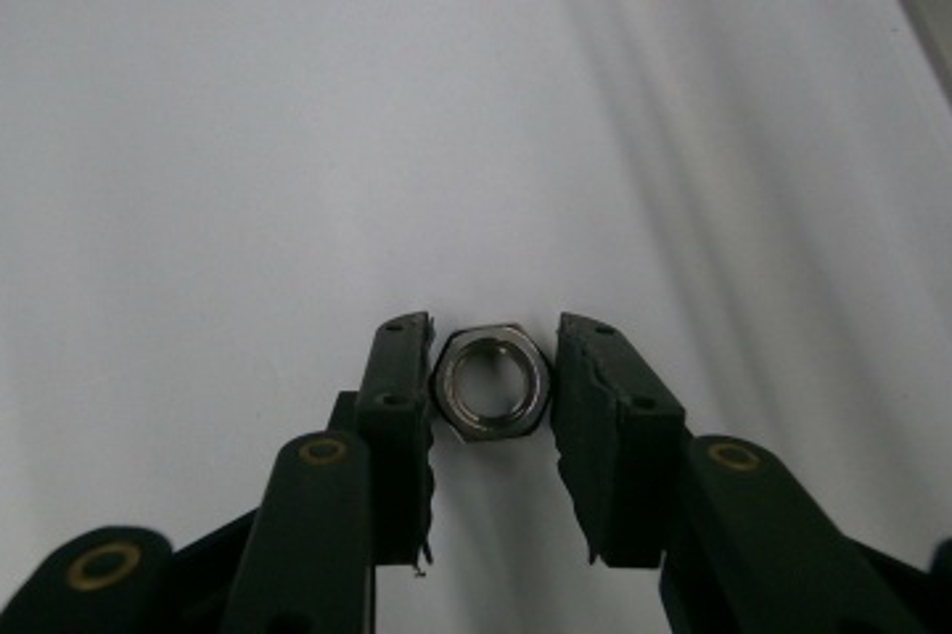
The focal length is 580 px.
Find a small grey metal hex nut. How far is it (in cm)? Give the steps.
Pixel: (503, 339)
Endpoints: (486, 329), (496, 439)
Span in the image = sqrt((496 - 486)^2 + (439 - 329)^2) = 110 px
Real span: about 1.7 cm
Distance = focal length * real span / span in the image = 580 * 1.7 / 110 = 9.0 cm
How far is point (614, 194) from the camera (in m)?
0.117
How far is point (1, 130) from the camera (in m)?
0.130
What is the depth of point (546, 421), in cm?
10.0
